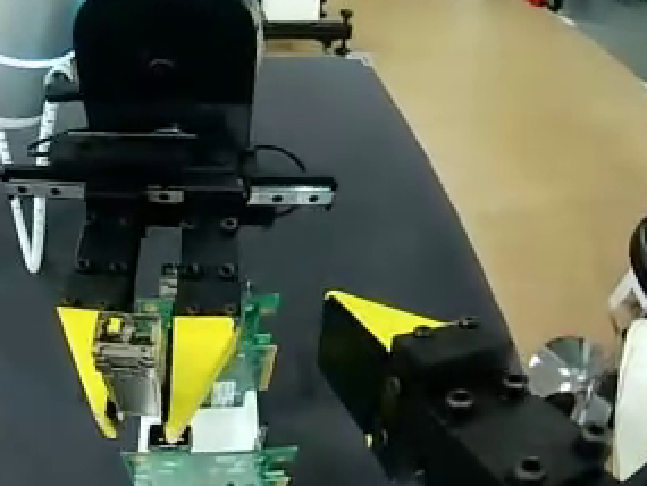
(1) between the spot at pixel <173, 205> and the spot at pixel <380, 441> which is further from camera
[1] the spot at pixel <380, 441>
[2] the spot at pixel <173, 205>
Solution: 2
(2) Which has the larger depth value, the spot at pixel <502, 57> or the spot at pixel <123, 221>?
[1] the spot at pixel <502, 57>
[2] the spot at pixel <123, 221>
Solution: 1
(3) Pick the farther one: the spot at pixel <141, 69> or the spot at pixel <437, 30>.
[1] the spot at pixel <437, 30>
[2] the spot at pixel <141, 69>
Solution: 1
(4) Need depth of the spot at pixel <216, 332> from the camera.
[1] 1296 millimeters
[2] 328 millimeters
[3] 165 millimeters
[4] 651 millimeters
Solution: 3
(5) Estimate how far the spot at pixel <141, 69> lies from the spot at pixel <123, 221> in the physical scene.
[1] 61 millimeters
[2] 35 millimeters
[3] 181 millimeters
[4] 105 millimeters
Solution: 1
